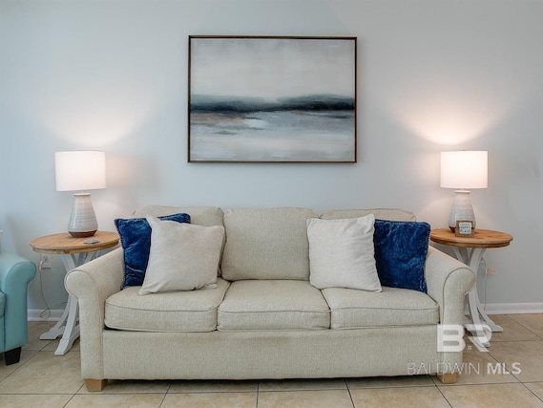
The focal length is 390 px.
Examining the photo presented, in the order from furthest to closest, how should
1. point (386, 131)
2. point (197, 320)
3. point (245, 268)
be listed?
point (386, 131)
point (245, 268)
point (197, 320)

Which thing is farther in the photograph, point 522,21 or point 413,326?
point 522,21

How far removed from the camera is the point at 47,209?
296 cm

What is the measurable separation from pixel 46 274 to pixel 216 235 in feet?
5.19

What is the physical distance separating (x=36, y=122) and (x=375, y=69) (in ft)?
8.54

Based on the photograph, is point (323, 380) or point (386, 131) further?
point (386, 131)

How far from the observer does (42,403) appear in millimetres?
1913

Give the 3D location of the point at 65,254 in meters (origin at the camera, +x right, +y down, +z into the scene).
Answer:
(-1.36, 0.33, 2.54)

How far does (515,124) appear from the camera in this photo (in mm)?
3111

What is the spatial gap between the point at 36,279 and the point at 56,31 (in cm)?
190

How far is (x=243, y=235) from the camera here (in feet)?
8.53

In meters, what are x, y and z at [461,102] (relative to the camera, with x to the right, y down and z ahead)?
(1.46, -0.78, 3.07)

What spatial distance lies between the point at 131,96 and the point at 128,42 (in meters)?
0.40

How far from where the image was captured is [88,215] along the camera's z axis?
2659 mm

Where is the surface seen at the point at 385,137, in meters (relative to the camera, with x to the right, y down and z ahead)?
(0.87, -0.51, 3.04)

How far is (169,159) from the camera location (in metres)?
2.98

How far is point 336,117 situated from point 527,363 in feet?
6.54

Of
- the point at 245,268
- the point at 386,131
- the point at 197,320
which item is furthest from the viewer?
the point at 386,131

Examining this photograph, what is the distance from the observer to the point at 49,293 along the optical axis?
301cm

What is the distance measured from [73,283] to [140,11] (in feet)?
6.81

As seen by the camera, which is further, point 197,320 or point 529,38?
point 529,38

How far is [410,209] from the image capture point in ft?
10.1

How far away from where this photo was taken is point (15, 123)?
2902 mm
